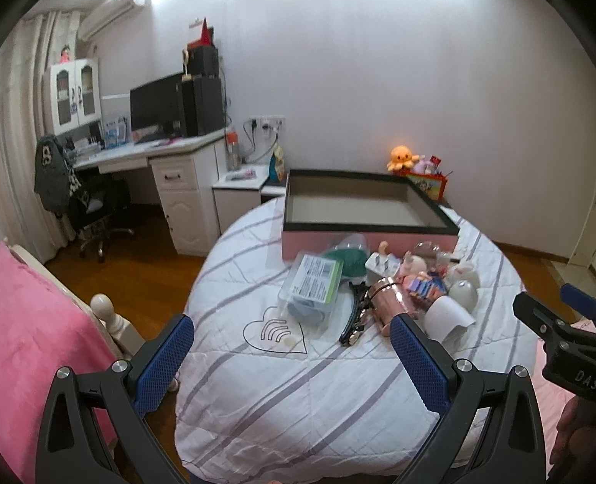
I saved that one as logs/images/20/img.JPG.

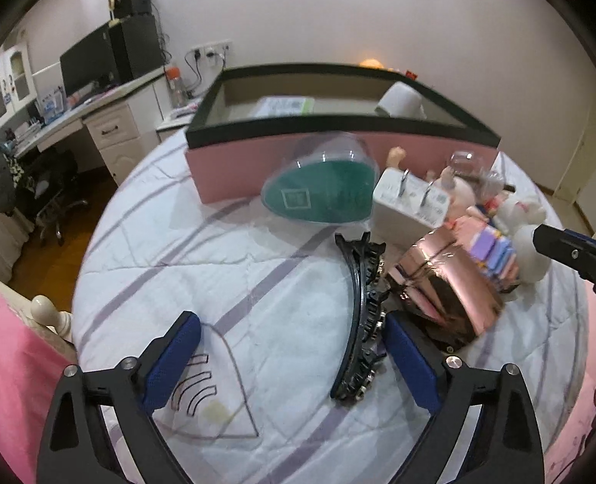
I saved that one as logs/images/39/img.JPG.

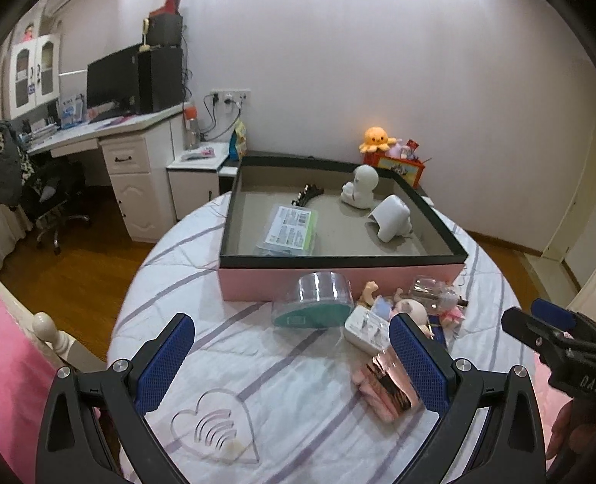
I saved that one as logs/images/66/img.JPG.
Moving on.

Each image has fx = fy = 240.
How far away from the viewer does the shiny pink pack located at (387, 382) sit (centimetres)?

14.0 centimeters

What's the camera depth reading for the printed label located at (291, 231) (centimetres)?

25.7 centimeters

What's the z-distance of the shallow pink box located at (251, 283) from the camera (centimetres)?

20.8 centimeters

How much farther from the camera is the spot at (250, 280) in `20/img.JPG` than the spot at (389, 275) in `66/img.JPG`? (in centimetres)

7.0 centimeters

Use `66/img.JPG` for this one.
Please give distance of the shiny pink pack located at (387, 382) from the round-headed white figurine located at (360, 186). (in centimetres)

28.6 centimeters

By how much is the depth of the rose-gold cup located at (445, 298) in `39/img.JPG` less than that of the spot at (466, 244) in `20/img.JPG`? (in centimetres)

29.2 centimeters

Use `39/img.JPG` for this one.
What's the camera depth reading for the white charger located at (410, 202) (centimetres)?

10.7 centimeters

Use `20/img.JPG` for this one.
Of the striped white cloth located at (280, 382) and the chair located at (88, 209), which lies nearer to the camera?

the striped white cloth

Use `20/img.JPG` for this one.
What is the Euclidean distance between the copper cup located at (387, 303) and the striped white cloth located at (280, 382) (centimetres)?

13.3 centimeters

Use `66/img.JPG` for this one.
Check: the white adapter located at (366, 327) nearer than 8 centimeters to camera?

no

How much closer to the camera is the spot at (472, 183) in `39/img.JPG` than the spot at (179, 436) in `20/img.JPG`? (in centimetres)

3.8 centimeters

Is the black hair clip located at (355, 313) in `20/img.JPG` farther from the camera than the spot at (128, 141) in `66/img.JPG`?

no

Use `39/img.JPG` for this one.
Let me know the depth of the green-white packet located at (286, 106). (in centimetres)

19.5 centimeters

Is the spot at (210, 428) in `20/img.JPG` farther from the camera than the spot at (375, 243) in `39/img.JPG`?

yes

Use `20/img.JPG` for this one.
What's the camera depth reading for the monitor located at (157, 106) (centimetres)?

123.9 centimeters

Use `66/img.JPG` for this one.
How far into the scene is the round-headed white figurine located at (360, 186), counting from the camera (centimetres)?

35.3 centimeters

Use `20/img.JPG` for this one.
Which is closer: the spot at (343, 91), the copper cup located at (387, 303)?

the copper cup located at (387, 303)

